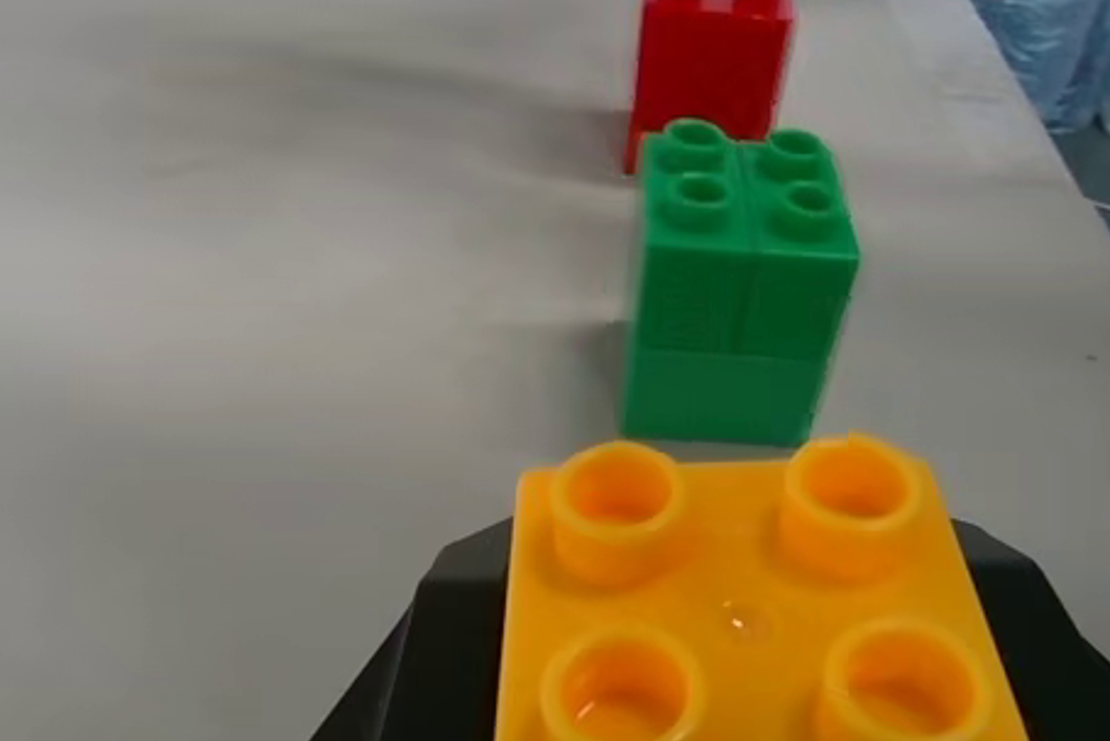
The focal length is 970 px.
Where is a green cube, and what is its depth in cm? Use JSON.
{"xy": [800, 228], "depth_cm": 13.4}
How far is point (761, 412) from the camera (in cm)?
15.4
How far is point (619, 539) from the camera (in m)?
0.067
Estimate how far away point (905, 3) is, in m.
0.299
